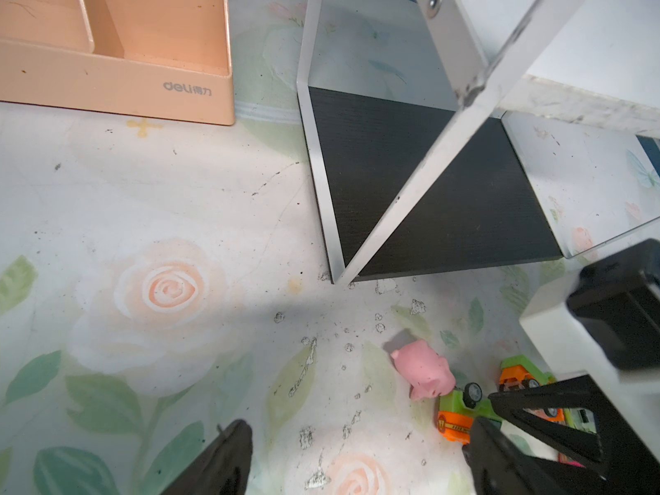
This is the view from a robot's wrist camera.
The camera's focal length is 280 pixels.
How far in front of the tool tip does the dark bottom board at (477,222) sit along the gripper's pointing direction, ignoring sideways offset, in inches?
The dark bottom board at (477,222) is 8.6in ahead.
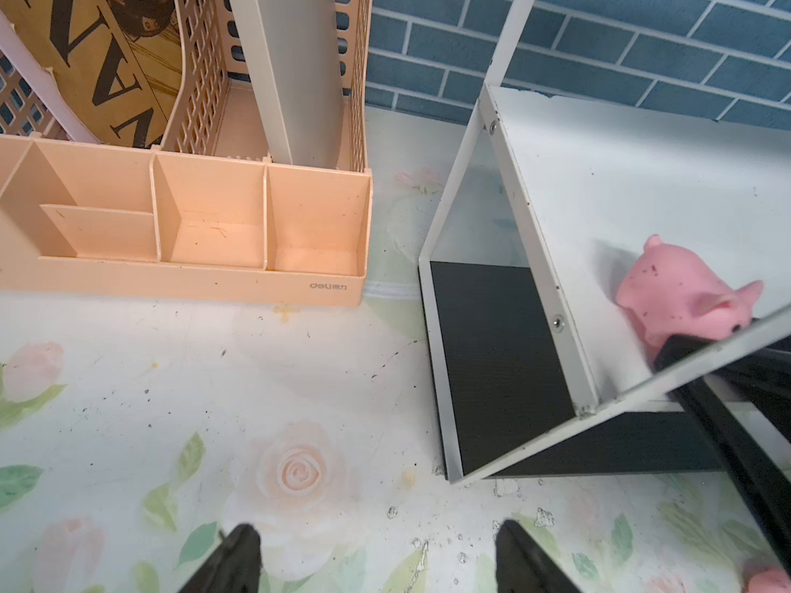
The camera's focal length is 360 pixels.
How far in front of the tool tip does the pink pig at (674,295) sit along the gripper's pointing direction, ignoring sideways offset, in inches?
The pink pig at (674,295) is 2.4in ahead.
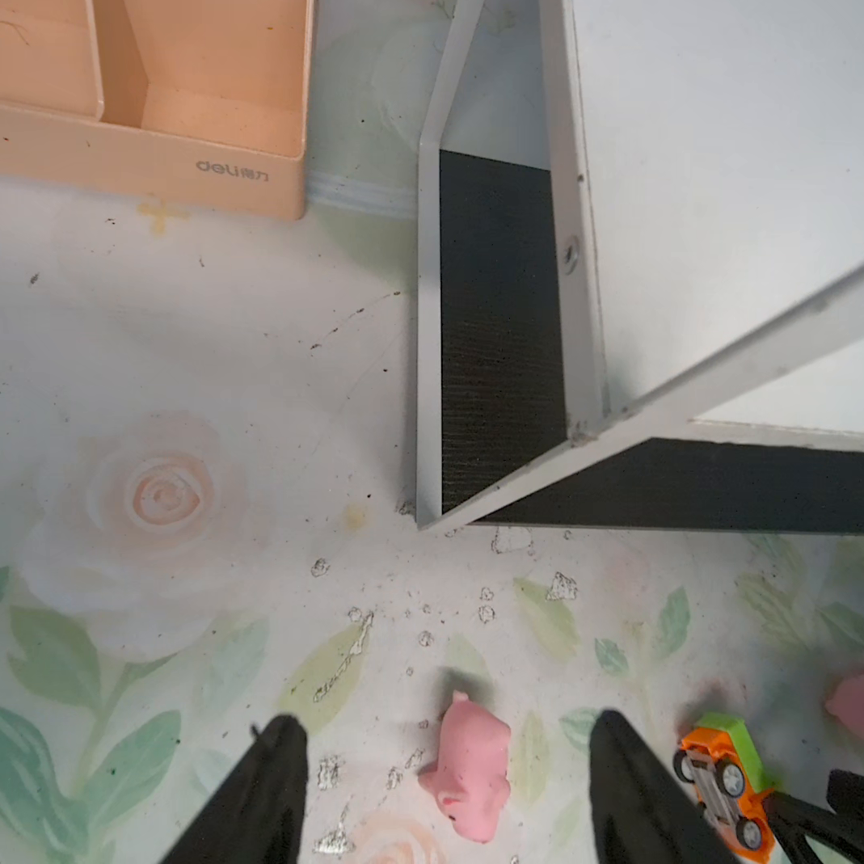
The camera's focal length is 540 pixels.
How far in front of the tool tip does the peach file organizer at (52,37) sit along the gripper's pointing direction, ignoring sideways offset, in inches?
The peach file organizer at (52,37) is 8.8in ahead.
